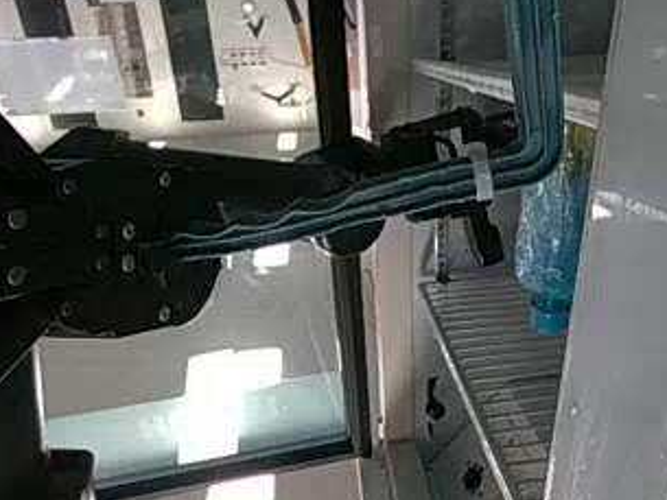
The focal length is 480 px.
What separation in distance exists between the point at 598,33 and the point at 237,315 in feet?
1.968

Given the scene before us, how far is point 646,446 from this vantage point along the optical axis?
99 millimetres

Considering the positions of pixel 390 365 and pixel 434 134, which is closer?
pixel 434 134

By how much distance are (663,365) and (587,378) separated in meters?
0.030

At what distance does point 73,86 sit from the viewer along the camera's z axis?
585 mm

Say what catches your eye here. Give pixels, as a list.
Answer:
- basket handle (390, 193)

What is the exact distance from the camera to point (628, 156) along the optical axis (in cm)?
9.3

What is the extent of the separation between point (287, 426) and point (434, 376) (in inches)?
10.54

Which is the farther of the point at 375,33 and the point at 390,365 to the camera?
the point at 390,365

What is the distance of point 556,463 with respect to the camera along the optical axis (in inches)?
5.54

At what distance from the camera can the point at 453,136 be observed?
0.464 metres

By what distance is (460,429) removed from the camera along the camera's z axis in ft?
2.398

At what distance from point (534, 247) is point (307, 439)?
0.593m

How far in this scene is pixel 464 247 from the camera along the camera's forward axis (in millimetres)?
641

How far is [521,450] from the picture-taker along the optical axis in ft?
1.285

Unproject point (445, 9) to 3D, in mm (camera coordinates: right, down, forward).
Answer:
(125, -270, 518)

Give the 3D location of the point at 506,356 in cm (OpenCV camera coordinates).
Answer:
(20.2, 12.5, 53.8)

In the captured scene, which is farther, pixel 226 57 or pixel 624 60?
pixel 226 57
